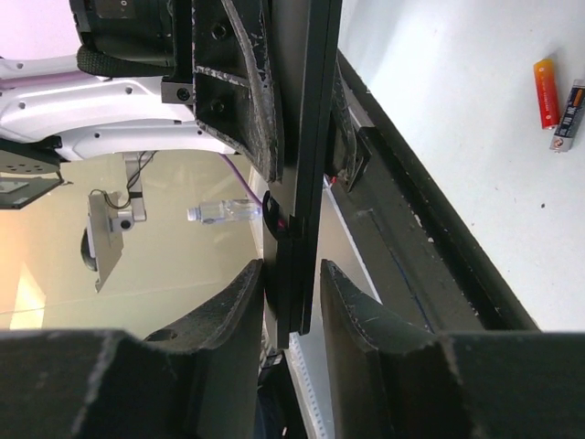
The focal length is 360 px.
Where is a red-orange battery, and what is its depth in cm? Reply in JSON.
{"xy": [543, 68], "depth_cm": 22.2}
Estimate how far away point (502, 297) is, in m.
0.280
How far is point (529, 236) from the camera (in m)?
0.250
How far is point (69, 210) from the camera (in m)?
1.440
